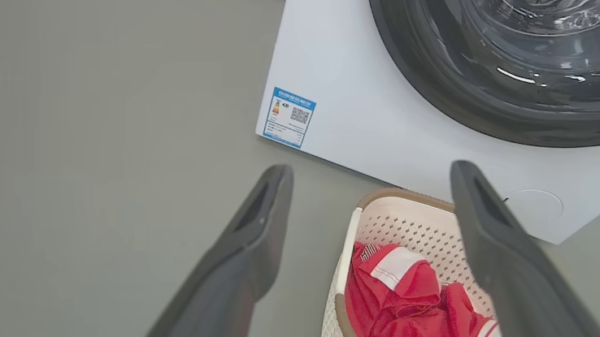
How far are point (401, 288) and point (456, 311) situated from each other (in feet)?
0.288

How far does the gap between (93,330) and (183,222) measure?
188 mm

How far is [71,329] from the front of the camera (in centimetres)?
52.5

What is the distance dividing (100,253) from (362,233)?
0.364 m

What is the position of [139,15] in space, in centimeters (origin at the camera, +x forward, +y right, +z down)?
(101.6, -38.1, -37.1)

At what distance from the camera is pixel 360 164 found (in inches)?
29.51

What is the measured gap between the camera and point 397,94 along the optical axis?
60.7cm

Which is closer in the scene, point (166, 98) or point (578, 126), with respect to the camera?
point (578, 126)

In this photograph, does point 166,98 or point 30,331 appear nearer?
point 30,331

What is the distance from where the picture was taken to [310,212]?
28.38 inches

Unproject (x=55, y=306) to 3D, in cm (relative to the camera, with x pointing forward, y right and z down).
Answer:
(54.1, -29.0, 16.6)

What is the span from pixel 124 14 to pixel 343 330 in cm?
90.9

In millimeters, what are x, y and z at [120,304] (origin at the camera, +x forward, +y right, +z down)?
(558, -222, 171)

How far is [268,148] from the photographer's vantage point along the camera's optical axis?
0.810 metres

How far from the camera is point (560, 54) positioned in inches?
18.99

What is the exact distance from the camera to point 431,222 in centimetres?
58.8

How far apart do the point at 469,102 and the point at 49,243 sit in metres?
0.610

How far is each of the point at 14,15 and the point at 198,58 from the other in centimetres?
37.2

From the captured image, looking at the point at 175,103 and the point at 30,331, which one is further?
the point at 175,103

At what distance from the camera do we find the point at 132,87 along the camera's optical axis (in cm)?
84.8

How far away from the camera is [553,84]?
1.625 ft
